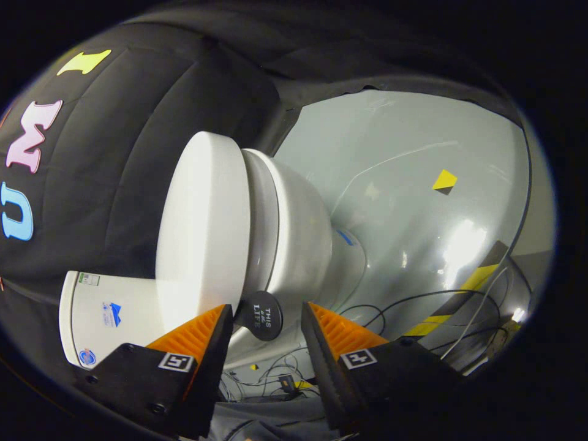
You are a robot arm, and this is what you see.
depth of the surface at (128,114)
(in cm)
Approximately 45.1 cm
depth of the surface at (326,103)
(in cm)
Approximately 73.1 cm
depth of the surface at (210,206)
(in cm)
Approximately 15.7 cm
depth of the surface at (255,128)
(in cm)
Approximately 85.1 cm
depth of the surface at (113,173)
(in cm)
Approximately 53.2 cm
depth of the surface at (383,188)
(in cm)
Approximately 47.4 cm
